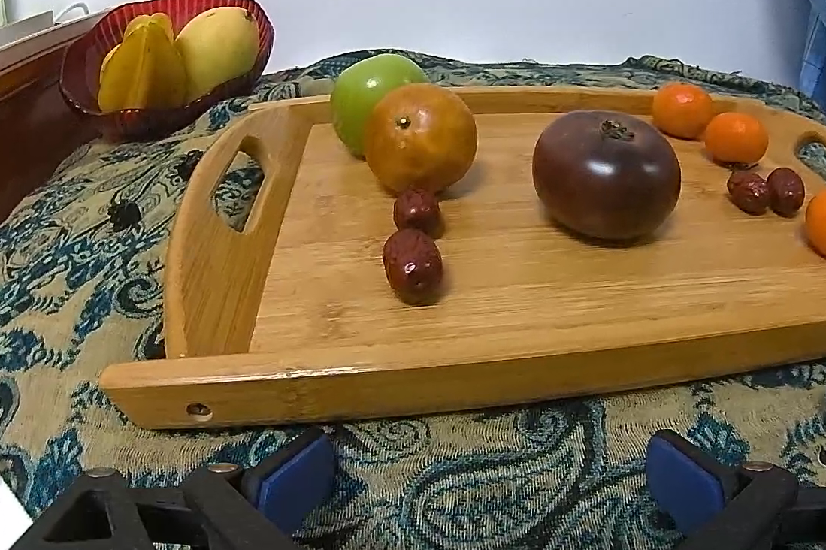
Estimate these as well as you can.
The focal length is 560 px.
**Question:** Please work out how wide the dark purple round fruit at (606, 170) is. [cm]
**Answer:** 6.4

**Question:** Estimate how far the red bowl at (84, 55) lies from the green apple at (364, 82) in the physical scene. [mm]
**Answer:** 380

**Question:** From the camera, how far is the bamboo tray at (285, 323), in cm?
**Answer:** 19.3

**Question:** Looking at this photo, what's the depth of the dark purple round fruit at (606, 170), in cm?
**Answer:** 21.8

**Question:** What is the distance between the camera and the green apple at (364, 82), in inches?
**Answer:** 10.9

